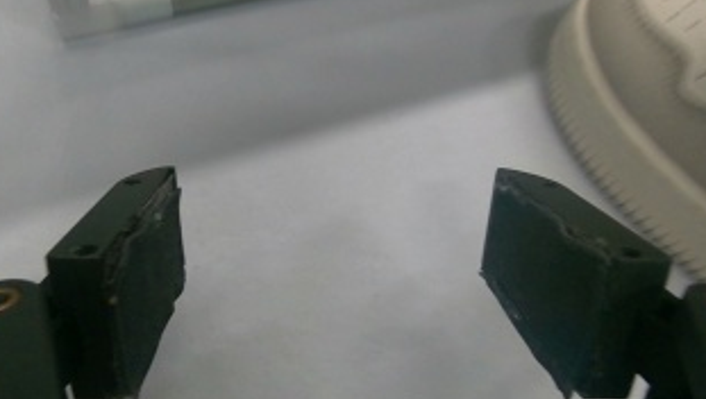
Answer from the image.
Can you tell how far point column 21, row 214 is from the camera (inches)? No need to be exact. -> approximately 5 inches
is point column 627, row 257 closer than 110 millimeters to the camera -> yep
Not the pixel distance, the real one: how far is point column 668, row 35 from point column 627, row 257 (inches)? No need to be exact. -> approximately 4 inches
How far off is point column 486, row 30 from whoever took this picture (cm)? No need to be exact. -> approximately 19 centimeters
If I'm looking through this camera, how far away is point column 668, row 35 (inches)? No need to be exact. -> approximately 6 inches
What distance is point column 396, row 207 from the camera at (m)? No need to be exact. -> approximately 0.14 meters
